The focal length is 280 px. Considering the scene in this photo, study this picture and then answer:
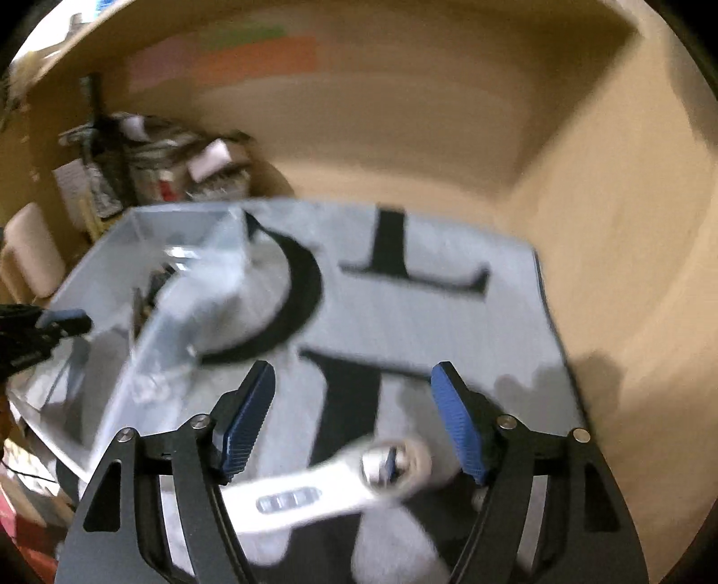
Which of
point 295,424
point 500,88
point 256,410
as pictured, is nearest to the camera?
point 256,410

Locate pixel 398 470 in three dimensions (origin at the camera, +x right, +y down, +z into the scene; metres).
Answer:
(0.027, 0.099, 0.136)

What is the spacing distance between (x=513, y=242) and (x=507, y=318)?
0.415 feet

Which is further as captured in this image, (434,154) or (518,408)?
(434,154)

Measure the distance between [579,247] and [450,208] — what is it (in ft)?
0.80

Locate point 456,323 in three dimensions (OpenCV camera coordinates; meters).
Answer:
(0.102, 0.025, 0.258)

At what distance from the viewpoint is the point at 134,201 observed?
306 millimetres

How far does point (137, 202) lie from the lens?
1.037ft

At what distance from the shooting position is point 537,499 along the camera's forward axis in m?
0.13

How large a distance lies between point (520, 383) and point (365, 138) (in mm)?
378

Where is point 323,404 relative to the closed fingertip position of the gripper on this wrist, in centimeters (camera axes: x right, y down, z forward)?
(-2.2, 4.3, 6.6)

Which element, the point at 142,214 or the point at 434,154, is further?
the point at 434,154

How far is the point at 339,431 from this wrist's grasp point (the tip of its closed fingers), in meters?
0.08

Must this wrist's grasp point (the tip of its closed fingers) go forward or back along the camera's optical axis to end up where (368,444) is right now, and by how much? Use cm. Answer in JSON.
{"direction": "forward", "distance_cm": 1.9}

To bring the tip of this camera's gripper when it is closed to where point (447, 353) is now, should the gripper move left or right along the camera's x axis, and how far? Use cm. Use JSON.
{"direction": "right", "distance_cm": 8.3}

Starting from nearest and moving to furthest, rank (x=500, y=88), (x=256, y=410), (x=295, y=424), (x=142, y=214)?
(x=256, y=410), (x=295, y=424), (x=142, y=214), (x=500, y=88)

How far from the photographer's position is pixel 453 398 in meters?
0.09

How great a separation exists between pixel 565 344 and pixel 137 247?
507 millimetres

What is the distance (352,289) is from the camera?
28.2 centimetres

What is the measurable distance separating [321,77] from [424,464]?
0.46 metres

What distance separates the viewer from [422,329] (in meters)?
0.25

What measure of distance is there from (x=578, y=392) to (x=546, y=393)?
0.04 m

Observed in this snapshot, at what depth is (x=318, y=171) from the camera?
16.28 inches

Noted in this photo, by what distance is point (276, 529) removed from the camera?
0.407 ft

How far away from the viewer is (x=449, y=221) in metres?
0.36

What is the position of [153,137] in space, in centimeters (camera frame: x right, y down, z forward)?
(-31.8, -25.6, 30.0)

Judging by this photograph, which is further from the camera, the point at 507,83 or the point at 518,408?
the point at 507,83
